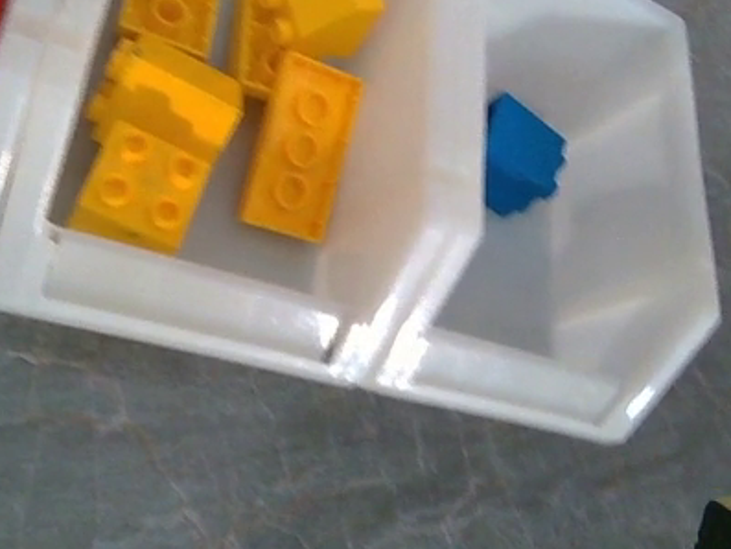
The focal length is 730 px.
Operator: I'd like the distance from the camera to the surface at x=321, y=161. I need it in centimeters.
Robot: Somewhere near 27.3cm.
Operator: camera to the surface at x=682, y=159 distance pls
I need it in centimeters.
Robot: That's 29.5cm.
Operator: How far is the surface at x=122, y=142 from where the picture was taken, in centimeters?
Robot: It's about 20.9cm away.
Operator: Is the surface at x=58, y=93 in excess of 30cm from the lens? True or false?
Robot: false
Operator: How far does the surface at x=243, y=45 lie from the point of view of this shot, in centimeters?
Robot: About 26.8cm.
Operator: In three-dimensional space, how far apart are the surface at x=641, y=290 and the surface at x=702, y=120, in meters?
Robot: Estimated: 0.216m.
